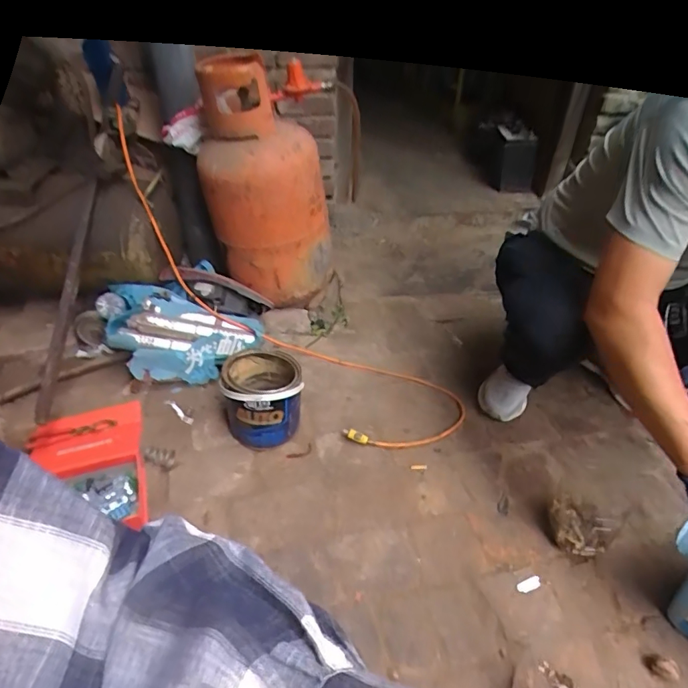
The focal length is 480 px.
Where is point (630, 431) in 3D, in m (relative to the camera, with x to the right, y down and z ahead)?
(0.618, 0.189, 1.029)

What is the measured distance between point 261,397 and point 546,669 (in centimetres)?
61.7

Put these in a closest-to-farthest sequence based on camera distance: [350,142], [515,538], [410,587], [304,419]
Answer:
[410,587] < [515,538] < [304,419] < [350,142]

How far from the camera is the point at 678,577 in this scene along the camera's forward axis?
80.4cm

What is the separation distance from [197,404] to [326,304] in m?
0.535

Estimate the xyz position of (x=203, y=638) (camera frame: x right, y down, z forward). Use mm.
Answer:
(-65, 136, 220)

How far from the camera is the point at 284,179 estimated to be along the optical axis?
3.656 ft

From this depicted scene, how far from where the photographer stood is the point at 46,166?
111.0cm

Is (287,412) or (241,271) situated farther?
(241,271)

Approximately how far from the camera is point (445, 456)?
3.324 feet

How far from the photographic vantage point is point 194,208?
1440 mm

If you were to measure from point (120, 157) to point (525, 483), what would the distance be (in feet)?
3.833

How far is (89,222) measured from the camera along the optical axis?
115.7cm

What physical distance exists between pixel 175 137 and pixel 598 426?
123.7cm

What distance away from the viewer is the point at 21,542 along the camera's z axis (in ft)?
0.800

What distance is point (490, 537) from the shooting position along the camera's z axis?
86.7 centimetres

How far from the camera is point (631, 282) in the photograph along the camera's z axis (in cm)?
60.9

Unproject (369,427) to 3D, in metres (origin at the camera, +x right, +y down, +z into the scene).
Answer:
(0.056, 0.189, 1.072)

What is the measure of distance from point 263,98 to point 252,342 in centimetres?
56.8

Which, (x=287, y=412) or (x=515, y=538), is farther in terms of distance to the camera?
(x=287, y=412)

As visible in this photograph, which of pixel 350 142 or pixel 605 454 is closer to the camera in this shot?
pixel 605 454

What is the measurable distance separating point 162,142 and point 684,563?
149.3cm

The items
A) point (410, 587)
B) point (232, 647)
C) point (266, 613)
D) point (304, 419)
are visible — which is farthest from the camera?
point (304, 419)
